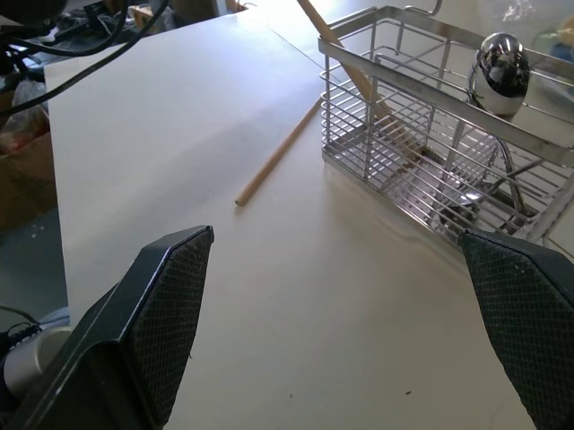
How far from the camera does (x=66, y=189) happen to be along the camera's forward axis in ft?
1.34

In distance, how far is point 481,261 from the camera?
9.1cm

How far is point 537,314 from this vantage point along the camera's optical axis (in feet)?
0.22

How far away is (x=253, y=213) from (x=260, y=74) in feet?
0.91

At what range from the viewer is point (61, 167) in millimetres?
433

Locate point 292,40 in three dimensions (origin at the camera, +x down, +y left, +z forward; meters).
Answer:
(-0.296, -0.017, 0.599)

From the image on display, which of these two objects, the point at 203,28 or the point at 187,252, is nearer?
the point at 187,252

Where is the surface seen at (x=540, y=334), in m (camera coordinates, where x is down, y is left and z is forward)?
(0.023, -0.049, 0.067)

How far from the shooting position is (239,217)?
1.145ft

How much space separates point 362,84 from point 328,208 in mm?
116

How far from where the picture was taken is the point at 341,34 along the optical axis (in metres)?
0.30

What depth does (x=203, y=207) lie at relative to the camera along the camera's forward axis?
0.36 m

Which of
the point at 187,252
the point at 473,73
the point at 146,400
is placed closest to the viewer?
the point at 146,400

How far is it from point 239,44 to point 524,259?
62.6 cm

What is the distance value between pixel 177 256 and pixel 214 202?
0.967ft

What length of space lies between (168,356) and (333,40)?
28.8 cm

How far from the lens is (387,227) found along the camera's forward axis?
322mm

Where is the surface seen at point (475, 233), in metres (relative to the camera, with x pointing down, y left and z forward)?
(0.005, -0.052, 0.095)

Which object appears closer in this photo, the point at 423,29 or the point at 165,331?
the point at 165,331

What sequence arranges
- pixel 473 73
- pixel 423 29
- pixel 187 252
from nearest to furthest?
1. pixel 187 252
2. pixel 473 73
3. pixel 423 29

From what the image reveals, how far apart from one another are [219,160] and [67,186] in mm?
180

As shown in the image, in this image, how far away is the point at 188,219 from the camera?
13.93 inches

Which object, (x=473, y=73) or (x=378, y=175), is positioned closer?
(x=473, y=73)
